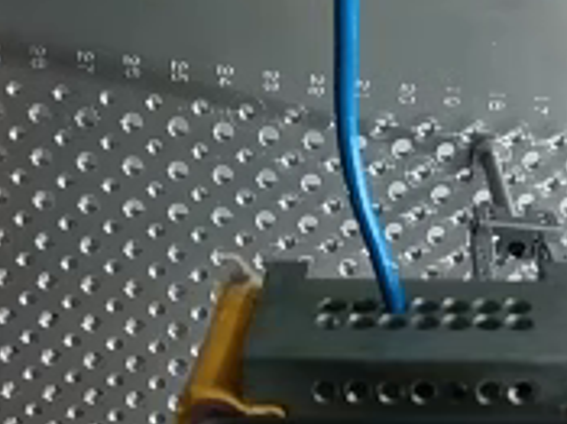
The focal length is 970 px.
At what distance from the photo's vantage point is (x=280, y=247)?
19.46 inches

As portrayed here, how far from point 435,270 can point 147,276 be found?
14.6 centimetres

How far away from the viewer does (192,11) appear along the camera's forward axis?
0.460 m

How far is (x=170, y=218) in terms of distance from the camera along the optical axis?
495 millimetres

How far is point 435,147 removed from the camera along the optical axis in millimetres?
465

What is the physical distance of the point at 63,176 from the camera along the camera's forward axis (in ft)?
1.623

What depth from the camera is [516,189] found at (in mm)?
466

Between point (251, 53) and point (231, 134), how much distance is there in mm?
41

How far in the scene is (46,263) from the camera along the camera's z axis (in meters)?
0.511

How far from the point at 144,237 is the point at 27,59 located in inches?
3.84

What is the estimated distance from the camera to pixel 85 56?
0.474 meters

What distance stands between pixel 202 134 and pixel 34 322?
136 millimetres

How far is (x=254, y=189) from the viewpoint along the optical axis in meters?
0.485

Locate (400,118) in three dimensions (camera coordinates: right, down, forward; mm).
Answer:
(55, -45, 463)

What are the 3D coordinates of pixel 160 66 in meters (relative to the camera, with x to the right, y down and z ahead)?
(-0.056, -0.067, 0.471)

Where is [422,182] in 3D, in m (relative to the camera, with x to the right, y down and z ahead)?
(0.067, -0.014, 0.472)

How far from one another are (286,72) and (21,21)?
0.121 m

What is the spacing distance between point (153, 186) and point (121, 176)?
0.051ft
